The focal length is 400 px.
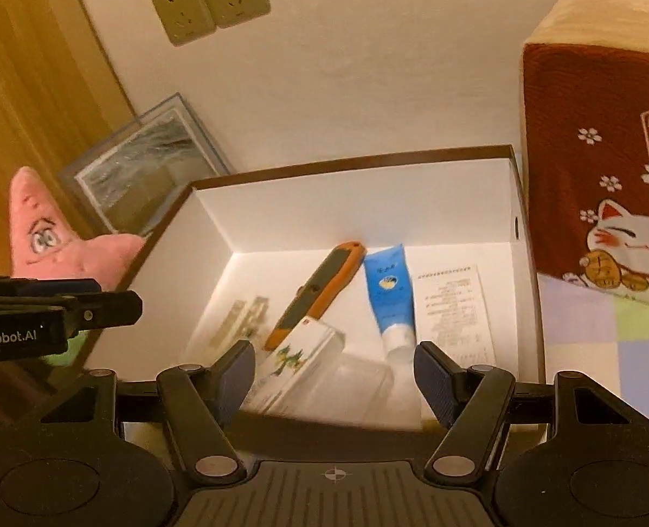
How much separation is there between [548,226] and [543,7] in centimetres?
26.6

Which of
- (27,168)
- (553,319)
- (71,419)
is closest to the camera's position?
(71,419)

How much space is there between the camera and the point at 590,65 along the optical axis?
19.5 cm

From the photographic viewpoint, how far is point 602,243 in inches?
11.03

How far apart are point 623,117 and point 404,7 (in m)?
0.299

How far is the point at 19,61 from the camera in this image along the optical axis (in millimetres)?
387

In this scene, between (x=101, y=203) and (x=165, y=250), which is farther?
(x=101, y=203)

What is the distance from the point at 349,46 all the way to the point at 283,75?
0.104 metres

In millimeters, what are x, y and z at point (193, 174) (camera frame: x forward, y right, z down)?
(589, -201, -136)

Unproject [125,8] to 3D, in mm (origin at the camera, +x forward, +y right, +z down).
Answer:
(469, -304, -381)

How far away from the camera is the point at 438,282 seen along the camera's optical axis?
340 millimetres

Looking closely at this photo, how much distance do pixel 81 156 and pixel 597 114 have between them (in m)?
0.606

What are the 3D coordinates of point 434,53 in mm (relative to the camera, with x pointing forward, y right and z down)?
(431, 132, -253)

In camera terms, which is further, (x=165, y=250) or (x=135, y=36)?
(x=135, y=36)

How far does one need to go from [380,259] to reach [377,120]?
0.707 ft

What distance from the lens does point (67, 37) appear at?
456 mm

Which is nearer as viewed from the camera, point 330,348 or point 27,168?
point 330,348

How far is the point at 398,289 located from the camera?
1.251 ft

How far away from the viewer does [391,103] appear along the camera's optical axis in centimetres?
50.0

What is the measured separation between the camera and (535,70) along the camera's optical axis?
0.225 m

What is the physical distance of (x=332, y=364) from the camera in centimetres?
35.7

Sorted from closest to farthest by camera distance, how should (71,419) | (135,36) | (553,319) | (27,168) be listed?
(71,419) < (553,319) < (27,168) < (135,36)

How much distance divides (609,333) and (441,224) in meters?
0.197
